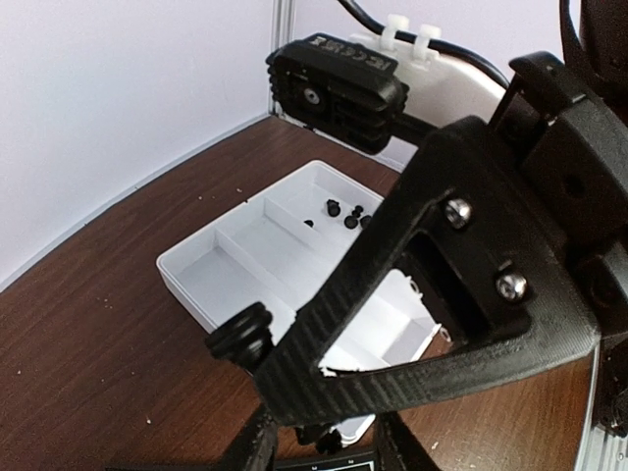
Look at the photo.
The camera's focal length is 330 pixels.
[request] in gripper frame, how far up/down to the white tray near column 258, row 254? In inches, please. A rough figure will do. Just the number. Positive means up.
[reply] -3
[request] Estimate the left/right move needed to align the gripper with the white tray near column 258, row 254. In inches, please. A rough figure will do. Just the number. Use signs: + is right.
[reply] -3
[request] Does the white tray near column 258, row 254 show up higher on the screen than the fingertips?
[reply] yes
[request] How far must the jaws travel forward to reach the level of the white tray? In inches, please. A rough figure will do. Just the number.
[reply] 12
